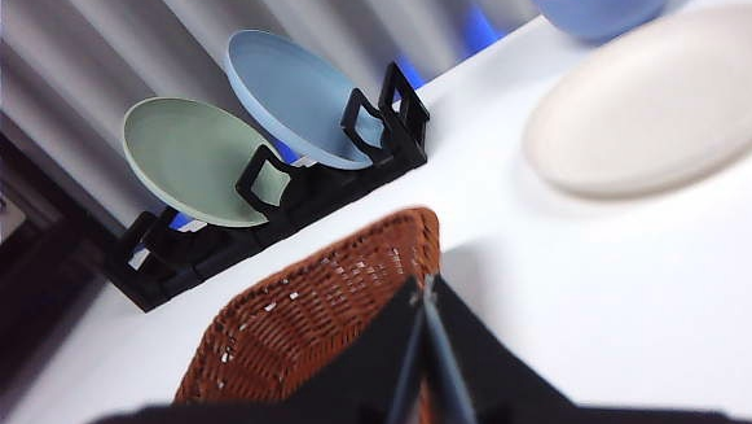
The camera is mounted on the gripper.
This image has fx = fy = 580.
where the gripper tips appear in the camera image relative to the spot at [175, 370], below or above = above
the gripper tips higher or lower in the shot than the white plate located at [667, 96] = lower
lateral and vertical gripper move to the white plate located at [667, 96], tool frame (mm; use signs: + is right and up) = +182, -30
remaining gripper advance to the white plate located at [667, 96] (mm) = 327
